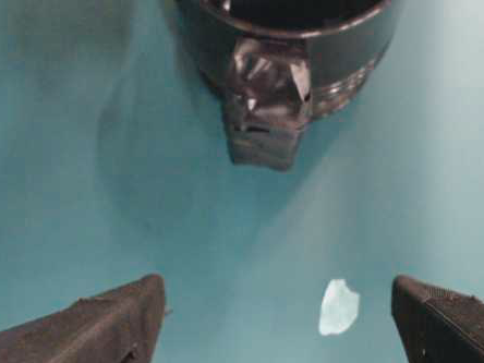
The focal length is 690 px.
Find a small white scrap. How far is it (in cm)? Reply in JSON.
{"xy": [337, 306], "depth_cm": 22.9}
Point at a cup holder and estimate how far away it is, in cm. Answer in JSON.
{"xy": [283, 45], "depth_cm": 17.0}
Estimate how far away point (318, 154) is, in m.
0.238
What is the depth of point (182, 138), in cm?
23.7
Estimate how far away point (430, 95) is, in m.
0.244
